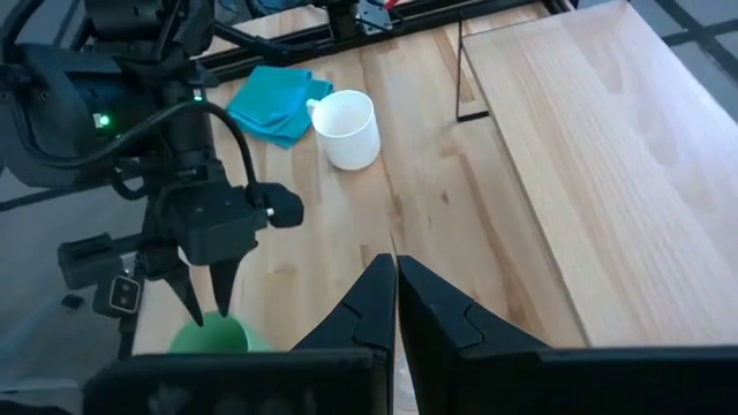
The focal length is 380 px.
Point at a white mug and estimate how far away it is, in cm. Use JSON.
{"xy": [341, 114], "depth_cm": 53.9}
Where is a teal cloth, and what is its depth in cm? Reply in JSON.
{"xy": [268, 110], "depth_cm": 64.7}
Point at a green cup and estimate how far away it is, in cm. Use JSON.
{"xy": [224, 336], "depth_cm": 37.8}
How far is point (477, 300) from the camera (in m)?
0.44
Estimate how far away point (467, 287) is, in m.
0.45
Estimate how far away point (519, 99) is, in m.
0.40
